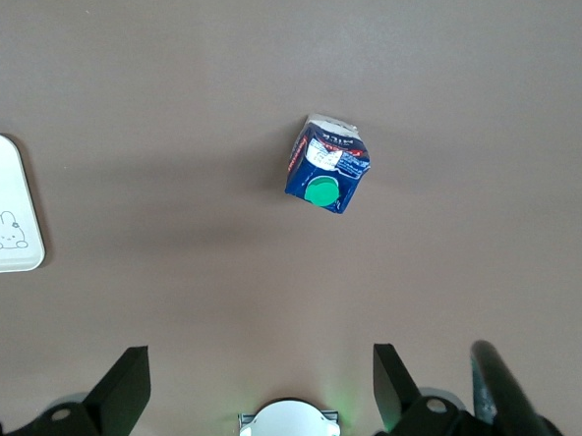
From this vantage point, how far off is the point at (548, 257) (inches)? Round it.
Approximately 25 in.
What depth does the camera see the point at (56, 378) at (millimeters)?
Approximately 687 mm.
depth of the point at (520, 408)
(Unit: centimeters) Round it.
Approximately 10 cm.
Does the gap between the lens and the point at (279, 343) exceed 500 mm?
Yes.
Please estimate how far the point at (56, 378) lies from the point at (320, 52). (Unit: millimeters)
Approximately 723 mm.
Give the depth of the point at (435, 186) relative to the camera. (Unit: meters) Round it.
Approximately 0.59 m.
